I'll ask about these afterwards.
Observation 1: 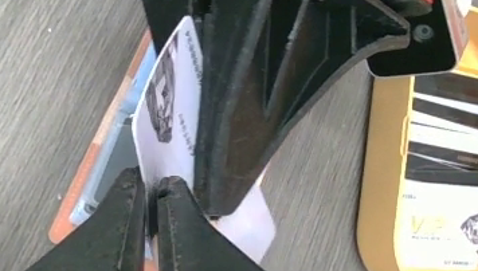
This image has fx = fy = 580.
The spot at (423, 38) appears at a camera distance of 269 mm.
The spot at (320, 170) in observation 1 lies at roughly 383 mm from the camera.
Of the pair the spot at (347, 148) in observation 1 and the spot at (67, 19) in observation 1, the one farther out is the spot at (347, 148) in observation 1.
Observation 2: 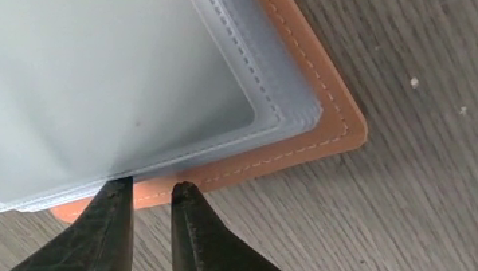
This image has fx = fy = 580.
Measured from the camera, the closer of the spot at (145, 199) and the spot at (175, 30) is the spot at (175, 30).
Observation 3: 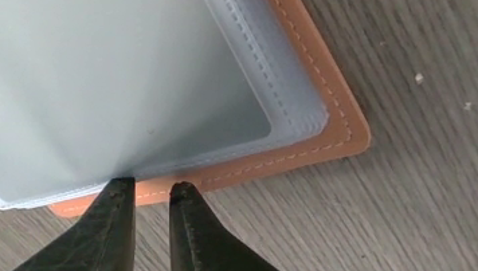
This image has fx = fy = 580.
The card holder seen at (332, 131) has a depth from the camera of 130 mm.
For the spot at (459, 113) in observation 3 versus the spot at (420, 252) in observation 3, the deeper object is the spot at (420, 252) in observation 3.
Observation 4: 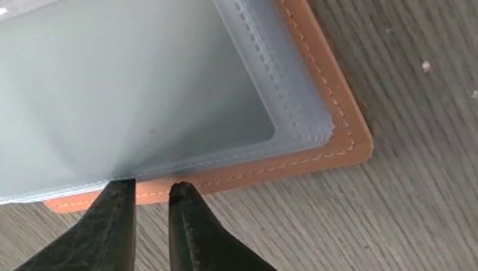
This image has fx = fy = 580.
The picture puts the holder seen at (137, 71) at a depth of 117 mm.
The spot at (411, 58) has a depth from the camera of 120 mm.
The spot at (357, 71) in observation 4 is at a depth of 125 mm.
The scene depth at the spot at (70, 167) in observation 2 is 140 mm.
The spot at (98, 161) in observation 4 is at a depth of 136 mm.
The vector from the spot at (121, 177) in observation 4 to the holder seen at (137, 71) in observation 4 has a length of 32 mm.
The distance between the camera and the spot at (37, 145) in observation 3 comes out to 137 mm.
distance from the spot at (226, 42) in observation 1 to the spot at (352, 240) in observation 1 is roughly 255 mm
